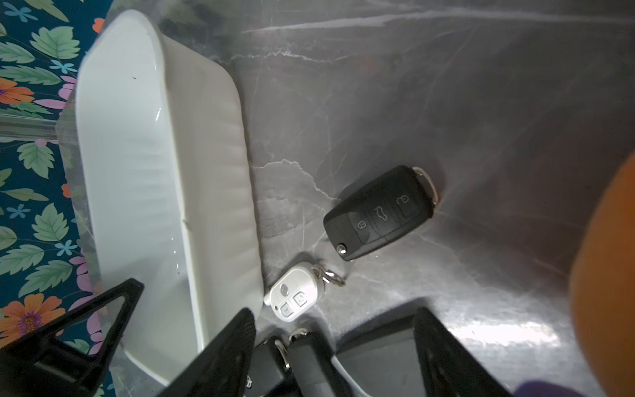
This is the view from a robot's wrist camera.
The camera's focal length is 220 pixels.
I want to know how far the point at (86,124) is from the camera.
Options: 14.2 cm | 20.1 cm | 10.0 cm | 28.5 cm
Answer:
20.1 cm
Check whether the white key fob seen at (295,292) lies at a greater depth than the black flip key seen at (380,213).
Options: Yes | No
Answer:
Yes
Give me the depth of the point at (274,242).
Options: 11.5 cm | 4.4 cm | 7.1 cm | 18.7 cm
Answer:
18.7 cm
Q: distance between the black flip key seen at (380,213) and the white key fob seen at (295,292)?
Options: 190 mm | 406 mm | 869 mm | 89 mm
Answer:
89 mm
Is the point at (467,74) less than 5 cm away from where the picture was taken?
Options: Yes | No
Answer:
No
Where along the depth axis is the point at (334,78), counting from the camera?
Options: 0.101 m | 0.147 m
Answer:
0.147 m
